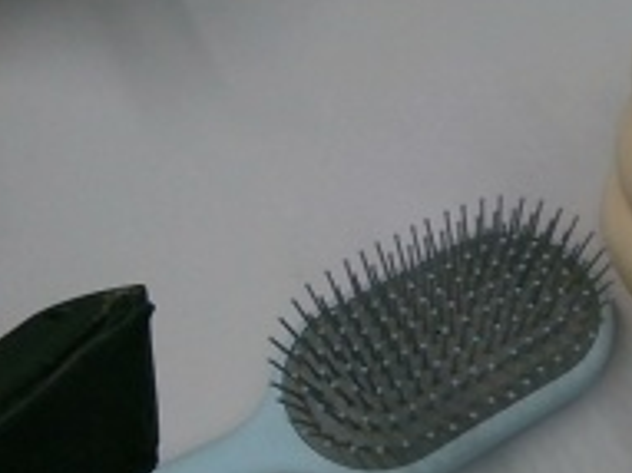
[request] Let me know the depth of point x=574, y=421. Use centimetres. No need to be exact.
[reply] Approx. 22 cm
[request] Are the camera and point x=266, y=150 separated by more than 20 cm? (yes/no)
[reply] Yes
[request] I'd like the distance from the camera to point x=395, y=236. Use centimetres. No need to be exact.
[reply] Approx. 28 cm
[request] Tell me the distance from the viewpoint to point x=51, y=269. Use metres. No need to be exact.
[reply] Approx. 0.30 m
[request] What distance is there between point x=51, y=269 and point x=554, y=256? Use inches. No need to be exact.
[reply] Approx. 8 in
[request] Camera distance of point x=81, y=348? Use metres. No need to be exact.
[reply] Approx. 0.08 m
